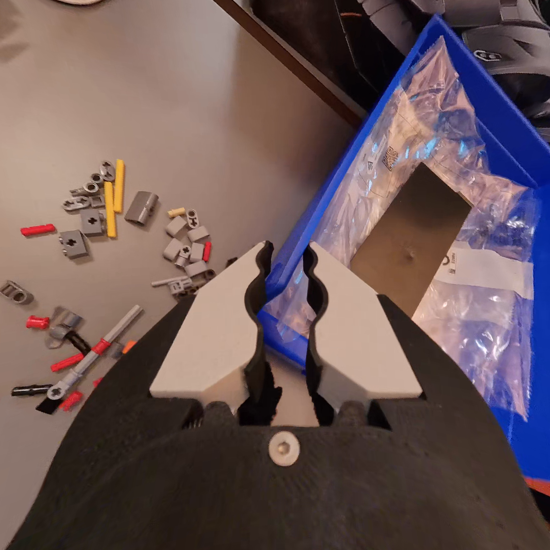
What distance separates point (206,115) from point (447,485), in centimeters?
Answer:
26.6 centimeters
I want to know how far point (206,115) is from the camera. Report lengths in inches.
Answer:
8.9 inches
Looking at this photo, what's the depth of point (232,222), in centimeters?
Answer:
21.7 centimeters
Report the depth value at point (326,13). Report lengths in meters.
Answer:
0.236 meters
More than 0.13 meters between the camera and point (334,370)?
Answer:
no
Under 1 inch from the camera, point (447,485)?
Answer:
no
